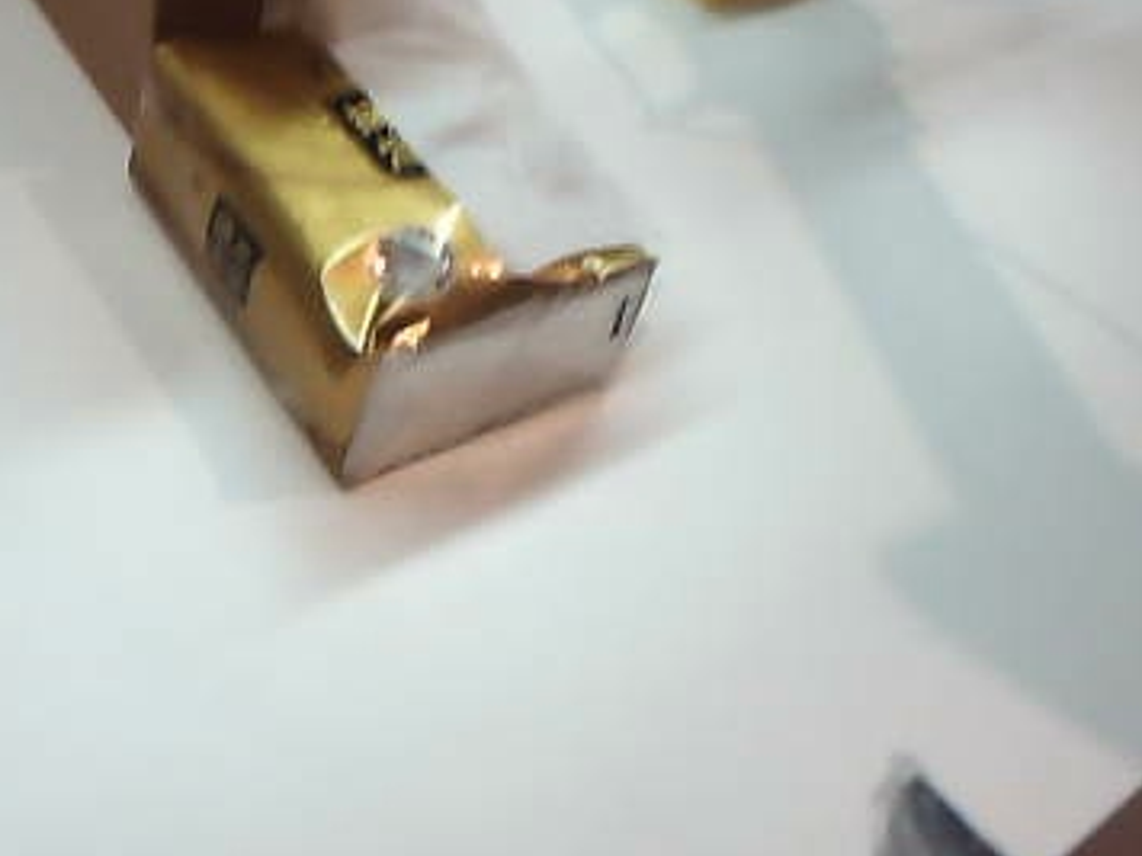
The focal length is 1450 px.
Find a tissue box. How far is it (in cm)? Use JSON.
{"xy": [399, 338], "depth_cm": 37.3}
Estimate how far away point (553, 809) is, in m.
0.349
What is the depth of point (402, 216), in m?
0.393
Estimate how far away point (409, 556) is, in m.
0.391
